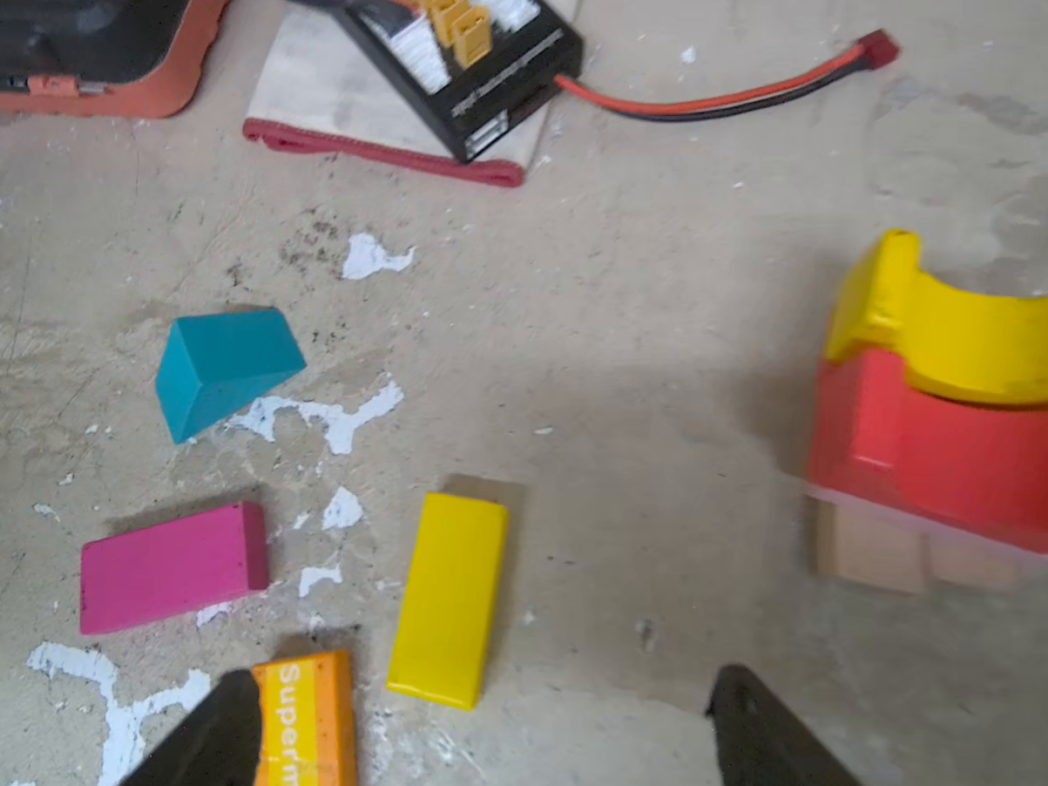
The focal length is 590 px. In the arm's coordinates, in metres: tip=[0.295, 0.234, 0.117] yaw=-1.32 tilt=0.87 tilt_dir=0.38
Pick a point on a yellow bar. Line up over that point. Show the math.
Yellow bar: pixel (449, 601)
Going straight down, the gripper lands at: (524, 665)
Offset right in the image ≈ -0.021 m
Offset up in the image ≈ 0.018 m
Image right, in the arm's axes = (cos(yaw), sin(yaw)) = (cos(-1.32), sin(-1.32)) = (0.248, -0.969)
Image up, in the arm's axes = (-sin(yaw), cos(yaw)) = (0.969, 0.248)
Move = offset right * image right + offset up * image up = -0.021 * (0.248, -0.969) + 0.018 * (0.969, 0.248) = (0.012, 0.025) m
Target = tip + move = (0.295, 0.234) + (0.012, 0.025) = (0.307, 0.259) m
Distance to move = sqrt(0.012^2 + 0.025^2) = 0.028 m
Lined up before the move (within 0.02 m)? 0.028 >= 0.02, so no
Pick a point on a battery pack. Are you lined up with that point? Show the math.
Battery pack: pixel (434, 3)
Going straight down, the gripper lands at: (524, 665)
Offset right in the image ≈ -0.026 m
Offset up in the image ≈ 0.233 m
Image right, in the arm's axes = (cos(yaw), sin(yaw)) = (cos(-1.32), sin(-1.32)) = (0.248, -0.969)
Image up, in the arm's axes = (-sin(yaw), cos(yaw)) = (0.969, 0.248)
Move = offset right * image right + offset up * image up = -0.026 * (0.248, -0.969) + 0.233 * (0.969, 0.248) = (0.219, 0.083) m
Target = tip + move = (0.295, 0.234) + (0.219, 0.083) = (0.514, 0.317) m
Distance to move = sqrt(0.219^2 + 0.083^2) = 0.234 m
Lined up (within 0.02 m)? 0.234 >= 0.02, so no
